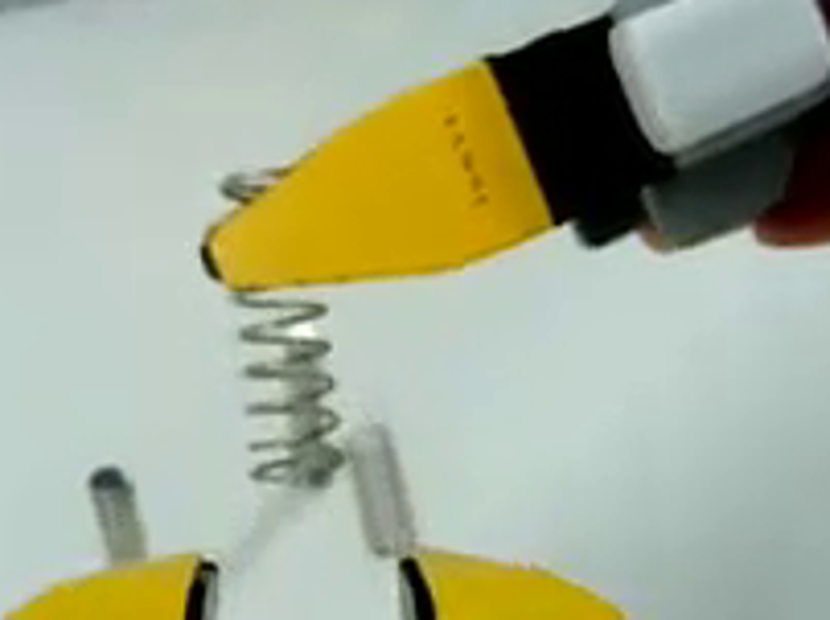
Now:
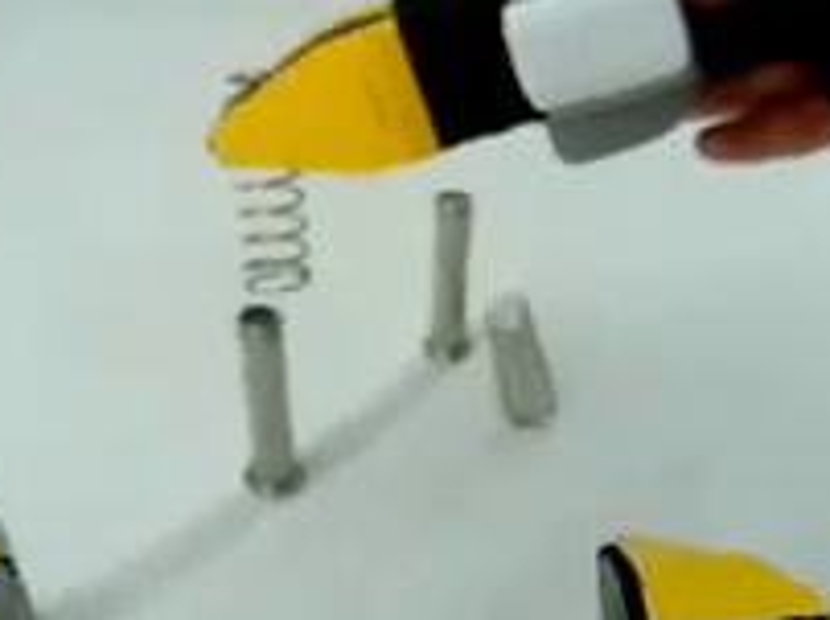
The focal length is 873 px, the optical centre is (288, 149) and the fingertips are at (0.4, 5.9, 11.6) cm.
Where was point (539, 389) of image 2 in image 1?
[400, 525]
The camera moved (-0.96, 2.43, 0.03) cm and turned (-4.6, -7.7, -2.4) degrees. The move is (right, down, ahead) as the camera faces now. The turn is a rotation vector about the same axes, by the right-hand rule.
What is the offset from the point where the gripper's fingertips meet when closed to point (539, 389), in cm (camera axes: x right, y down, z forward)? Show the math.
Match in image 1: (400, 525)
Lens distortion: too large to triangulate
Estimated depth ≈ 25.3 cm
Right of the camera ≈ 7.7 cm
Down from the camera ≈ 7.4 cm
From the fingertips = (right, down, depth) − fingertips = (7.7, 7.4, 25.3) − (0.4, 5.9, 11.6) = (7.3, 1.5, 13.7) cm
Between the fingers? no
